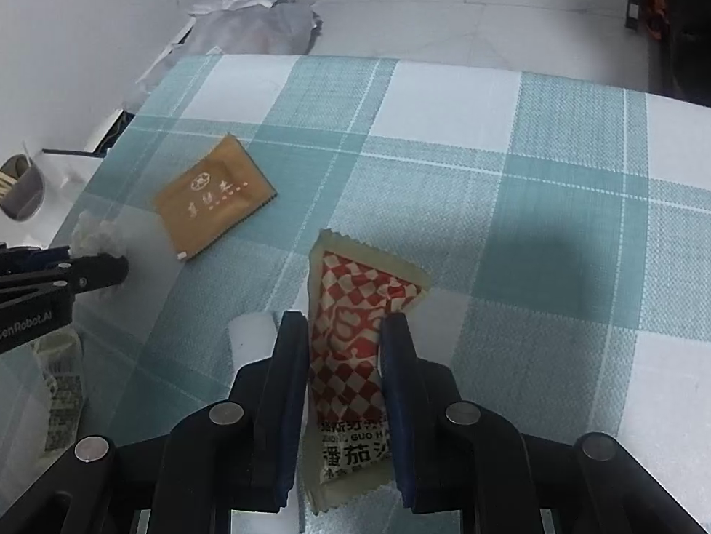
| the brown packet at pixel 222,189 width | 65 mm |
